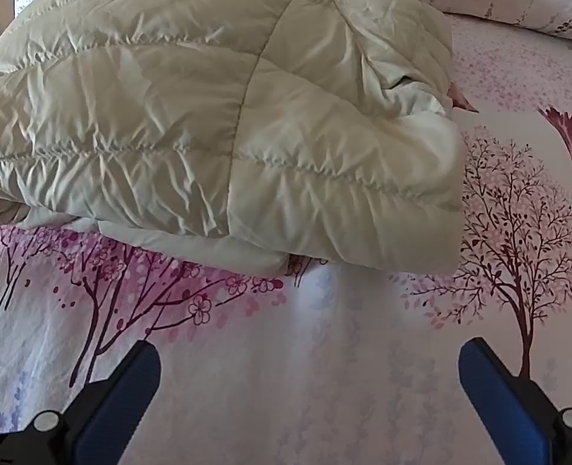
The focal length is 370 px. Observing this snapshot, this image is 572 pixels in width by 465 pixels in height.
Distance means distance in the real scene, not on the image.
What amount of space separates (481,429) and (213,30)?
182mm

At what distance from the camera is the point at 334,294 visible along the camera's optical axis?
145 mm

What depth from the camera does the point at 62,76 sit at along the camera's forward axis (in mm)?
107

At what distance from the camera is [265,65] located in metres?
0.127

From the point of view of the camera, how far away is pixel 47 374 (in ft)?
0.425

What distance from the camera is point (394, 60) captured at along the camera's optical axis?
0.137 meters

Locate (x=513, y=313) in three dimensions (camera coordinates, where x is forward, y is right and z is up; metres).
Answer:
(0.133, 0.098, -0.034)

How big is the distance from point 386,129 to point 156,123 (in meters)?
0.079

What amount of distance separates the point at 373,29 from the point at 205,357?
15.5 cm

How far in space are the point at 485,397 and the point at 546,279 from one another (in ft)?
0.297

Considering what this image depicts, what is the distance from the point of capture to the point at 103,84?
4.25 inches

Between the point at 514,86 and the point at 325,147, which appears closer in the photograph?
the point at 325,147

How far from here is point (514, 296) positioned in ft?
0.450

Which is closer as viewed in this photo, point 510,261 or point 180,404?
point 180,404

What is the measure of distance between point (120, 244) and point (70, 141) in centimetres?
7.4

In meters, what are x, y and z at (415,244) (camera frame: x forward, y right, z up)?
(0.118, 0.044, -0.004)

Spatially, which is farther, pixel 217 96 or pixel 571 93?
pixel 571 93

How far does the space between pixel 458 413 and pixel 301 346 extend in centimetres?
6.6

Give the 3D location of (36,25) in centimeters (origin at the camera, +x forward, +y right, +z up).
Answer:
(12.2, -12.0, 9.8)

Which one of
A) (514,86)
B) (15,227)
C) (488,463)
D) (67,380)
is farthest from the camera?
(514,86)

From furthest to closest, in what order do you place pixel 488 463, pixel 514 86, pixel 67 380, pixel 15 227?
pixel 514 86 > pixel 15 227 > pixel 67 380 > pixel 488 463

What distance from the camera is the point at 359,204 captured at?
113 mm

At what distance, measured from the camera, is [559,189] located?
17.0cm
